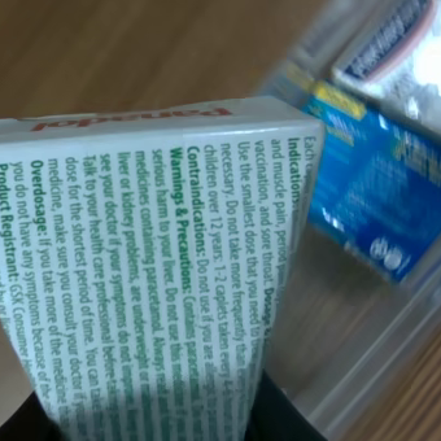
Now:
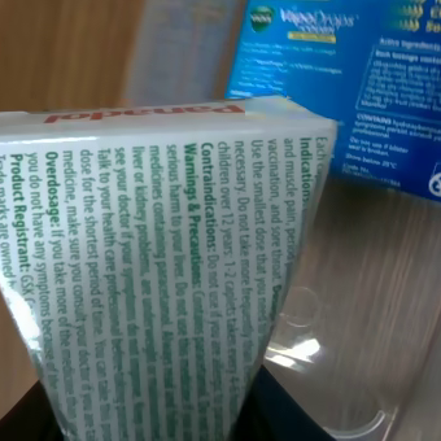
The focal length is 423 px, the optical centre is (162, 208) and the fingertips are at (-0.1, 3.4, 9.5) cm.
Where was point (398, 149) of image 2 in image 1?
[362, 220]
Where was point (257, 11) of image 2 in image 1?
[316, 106]
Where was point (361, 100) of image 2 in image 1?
[353, 185]
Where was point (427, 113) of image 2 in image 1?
[385, 207]
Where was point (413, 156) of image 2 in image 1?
[368, 227]
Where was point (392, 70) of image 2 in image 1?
[376, 176]
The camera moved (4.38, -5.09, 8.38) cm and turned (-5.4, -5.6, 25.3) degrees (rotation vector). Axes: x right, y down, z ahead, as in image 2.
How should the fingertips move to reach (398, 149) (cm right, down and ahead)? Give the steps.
In image 1: (362, 220)
Lens distortion: small
With the camera's turn undone = (362, 220) rotated by (5.4, 5.6, -25.3) degrees = (392, 79)
Disparity in y = 79 - 149 = -70 px
Pixels from centre = 79 - 208 = -129 px
Depth = (focal length * move down - pixels from centre * move ahead) / disparity = (423 * (-5.09) - (-129) * 8.38) / (-70) = (-2153.07 - (-1081.02)) / (-70) = -1072.05 / (-70) = 15.3 cm
Right of the camera = (x - centre x) * depth / focal length = (398 - 162) * 15.3 / 423 = 8.5 cm
Down from the camera = (y - centre y) * depth / focal length = (149 - 208) * 15.3 / 423 = -2.1 cm
From the fingertips = (right, down, depth) - fingertips = (8.5, -2.1, 15.3) - (-0.1, 3.4, 9.5) = (8.6, -5.5, 5.8) cm
If I closed now, would that point be between the fingertips? no
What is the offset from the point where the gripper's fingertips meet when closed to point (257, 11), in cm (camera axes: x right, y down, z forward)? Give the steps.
In image 1: (316, 106)
Lens distortion: small
With the camera's turn undone = (316, 106) rotated by (5.4, 5.6, -25.3) degrees = (297, -11)
Disparity in x = 297 - 257 = 40 px
Pixels from centre = 297 - 162 = 135 px
Depth = (focal length * move right - pixels from centre * move ahead) / disparity = (423 * 4.38 - 135 * 8.38) / 40 = (1852.74 - 1131.3) / 40 = 721.44 / 40 = 18.0 cm
Right of the camera = (x - centre x) * depth / focal length = (257 - 162) * 18.0 / 423 = 4.0 cm
Down from the camera = (y - centre y) * depth / focal length = (11 - 208) * 18.0 / 423 = -8.4 cm
From the fingertips = (right, down, depth) - fingertips = (4.0, -8.4, 18.0) - (-0.1, 3.4, 9.5) = (4.1, -11.8, 8.5) cm
If I closed now, would that point be between the fingertips? no
